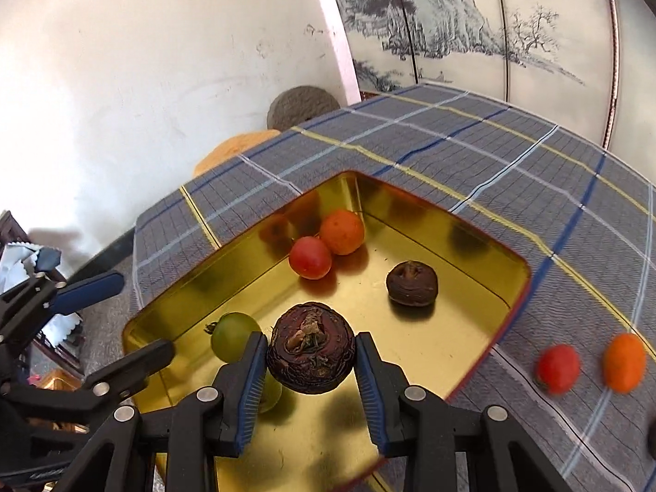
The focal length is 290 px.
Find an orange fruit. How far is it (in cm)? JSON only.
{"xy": [342, 232], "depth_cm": 21.7}
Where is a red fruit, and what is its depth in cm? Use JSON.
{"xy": [309, 257], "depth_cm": 21.1}
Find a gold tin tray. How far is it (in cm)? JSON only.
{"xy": [463, 337], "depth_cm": 16.4}
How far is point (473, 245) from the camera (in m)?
0.165
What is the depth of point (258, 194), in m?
0.339
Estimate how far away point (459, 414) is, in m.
0.068
